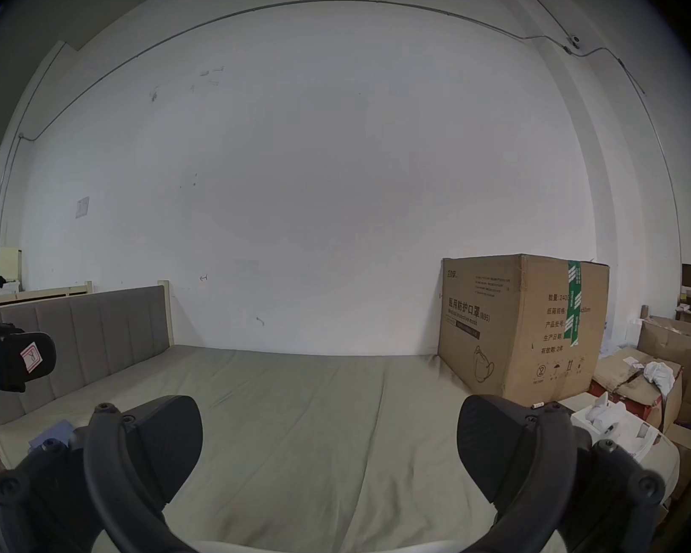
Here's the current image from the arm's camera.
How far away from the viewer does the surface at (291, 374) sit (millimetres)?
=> 925
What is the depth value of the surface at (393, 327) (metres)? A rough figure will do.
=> 1.19
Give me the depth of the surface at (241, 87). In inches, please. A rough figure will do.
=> 45
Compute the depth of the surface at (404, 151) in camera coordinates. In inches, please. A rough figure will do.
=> 46
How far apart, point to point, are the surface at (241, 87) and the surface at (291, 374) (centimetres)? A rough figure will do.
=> 169
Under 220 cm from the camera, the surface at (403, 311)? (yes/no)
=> Yes.
